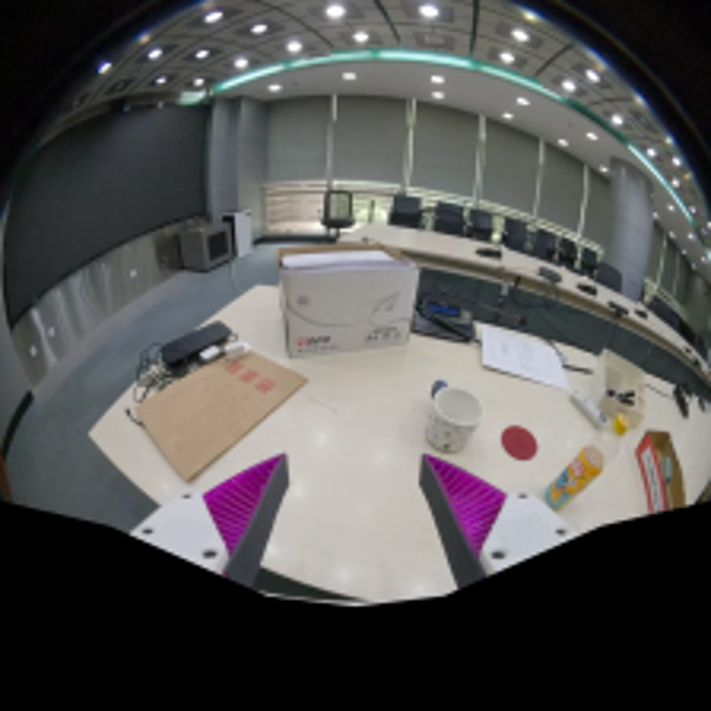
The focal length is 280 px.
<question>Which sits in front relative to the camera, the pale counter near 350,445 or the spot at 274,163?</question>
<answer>The pale counter near 350,445.</answer>
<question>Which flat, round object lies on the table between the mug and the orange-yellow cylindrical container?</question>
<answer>A dark red disc</answer>
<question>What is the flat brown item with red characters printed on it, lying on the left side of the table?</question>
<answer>It is a brown paper document envelope.</answer>
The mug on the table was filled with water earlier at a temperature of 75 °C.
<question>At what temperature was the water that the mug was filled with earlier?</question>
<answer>The water was at 75 °C.</answer>
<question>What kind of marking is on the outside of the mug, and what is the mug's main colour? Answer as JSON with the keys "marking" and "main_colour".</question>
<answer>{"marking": "small dark pattern", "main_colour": "white"}</answer>
